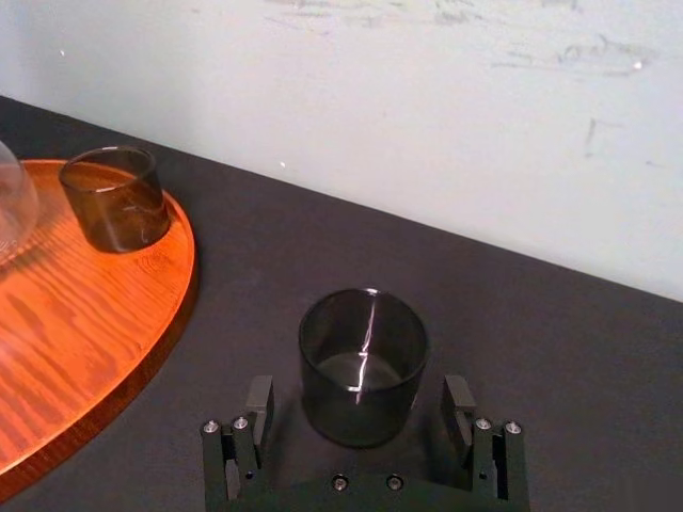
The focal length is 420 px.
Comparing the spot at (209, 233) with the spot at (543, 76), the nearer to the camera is the spot at (543, 76).
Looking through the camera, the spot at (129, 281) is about 0.311m away.
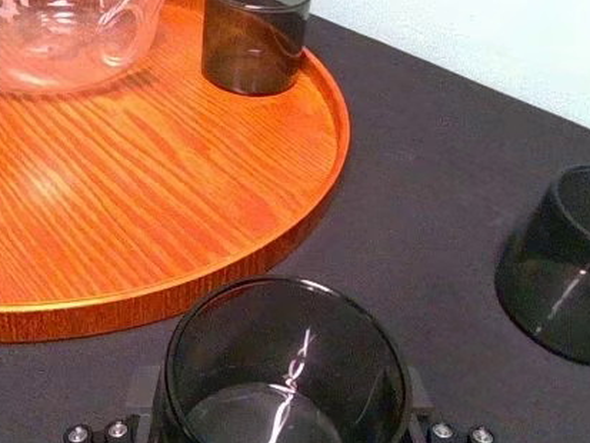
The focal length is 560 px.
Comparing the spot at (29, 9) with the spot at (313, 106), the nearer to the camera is the spot at (29, 9).
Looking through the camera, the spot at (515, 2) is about 0.413m away.
